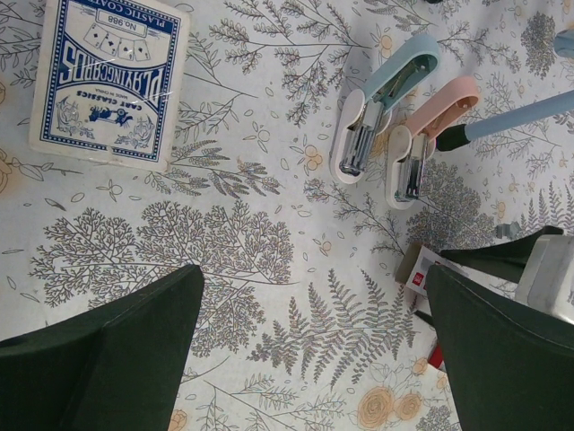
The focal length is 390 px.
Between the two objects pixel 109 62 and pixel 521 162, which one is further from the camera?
pixel 521 162

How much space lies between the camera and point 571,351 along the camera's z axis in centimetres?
6.1

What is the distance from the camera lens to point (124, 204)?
0.235 meters

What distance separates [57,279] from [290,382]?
0.570 feet

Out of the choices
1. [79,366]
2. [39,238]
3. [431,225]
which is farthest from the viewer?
[431,225]

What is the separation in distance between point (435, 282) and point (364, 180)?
0.174m

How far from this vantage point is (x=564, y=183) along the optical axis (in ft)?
1.342

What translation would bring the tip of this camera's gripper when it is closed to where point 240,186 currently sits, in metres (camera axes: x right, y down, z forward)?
(-0.042, -0.040, 0.113)

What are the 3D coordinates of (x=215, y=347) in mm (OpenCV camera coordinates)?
(-48, 91, 268)

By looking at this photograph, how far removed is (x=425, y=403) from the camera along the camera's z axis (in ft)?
1.177

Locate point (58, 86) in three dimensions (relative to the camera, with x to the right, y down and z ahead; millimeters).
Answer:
(-112, -63, 200)

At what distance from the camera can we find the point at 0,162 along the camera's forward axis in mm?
211

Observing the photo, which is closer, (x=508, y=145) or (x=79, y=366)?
(x=79, y=366)

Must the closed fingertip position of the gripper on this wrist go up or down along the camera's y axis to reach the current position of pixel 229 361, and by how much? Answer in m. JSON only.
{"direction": "down", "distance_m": 0.082}

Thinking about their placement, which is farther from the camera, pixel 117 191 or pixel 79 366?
pixel 117 191

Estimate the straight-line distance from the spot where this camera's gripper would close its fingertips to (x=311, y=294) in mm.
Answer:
150

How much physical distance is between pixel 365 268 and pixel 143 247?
168 millimetres

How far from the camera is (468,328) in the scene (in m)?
0.104

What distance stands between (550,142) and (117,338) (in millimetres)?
453

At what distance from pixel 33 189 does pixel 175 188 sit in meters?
0.072

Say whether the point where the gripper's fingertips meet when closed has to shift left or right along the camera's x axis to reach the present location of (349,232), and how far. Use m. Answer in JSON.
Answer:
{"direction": "right", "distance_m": 0.038}

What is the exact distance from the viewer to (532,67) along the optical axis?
14.37 inches

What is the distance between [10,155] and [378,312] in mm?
272

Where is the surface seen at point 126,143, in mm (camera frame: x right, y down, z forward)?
(-85, -39, 214)

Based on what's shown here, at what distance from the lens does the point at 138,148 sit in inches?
8.56

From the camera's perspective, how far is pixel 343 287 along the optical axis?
11.98 inches

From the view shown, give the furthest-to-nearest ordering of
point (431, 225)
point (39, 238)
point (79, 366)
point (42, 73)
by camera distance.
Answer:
point (431, 225) > point (39, 238) > point (42, 73) > point (79, 366)
